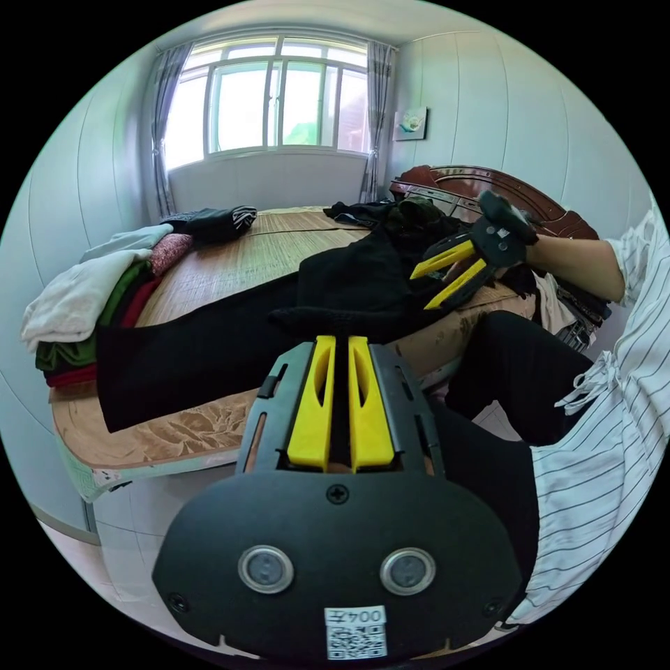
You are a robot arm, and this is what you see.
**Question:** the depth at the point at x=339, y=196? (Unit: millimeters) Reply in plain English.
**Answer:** The camera is separated from the point at x=339, y=196 by 2521 mm.

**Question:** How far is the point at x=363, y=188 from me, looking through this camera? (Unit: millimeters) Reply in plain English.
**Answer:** Looking through the camera, the point at x=363, y=188 is about 2511 mm away.

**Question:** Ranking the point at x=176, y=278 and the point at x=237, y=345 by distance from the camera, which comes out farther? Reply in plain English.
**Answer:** Of the two, the point at x=176, y=278 and the point at x=237, y=345, the farther is the point at x=176, y=278.

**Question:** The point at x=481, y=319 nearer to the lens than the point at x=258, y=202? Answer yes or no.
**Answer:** Yes.

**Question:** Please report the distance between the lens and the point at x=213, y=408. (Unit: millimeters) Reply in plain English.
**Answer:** The distance from the camera to the point at x=213, y=408 comes out to 311 mm.

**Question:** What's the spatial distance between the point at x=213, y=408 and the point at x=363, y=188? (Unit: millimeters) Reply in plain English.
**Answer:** The straight-line distance between the point at x=213, y=408 and the point at x=363, y=188 is 3394 mm.

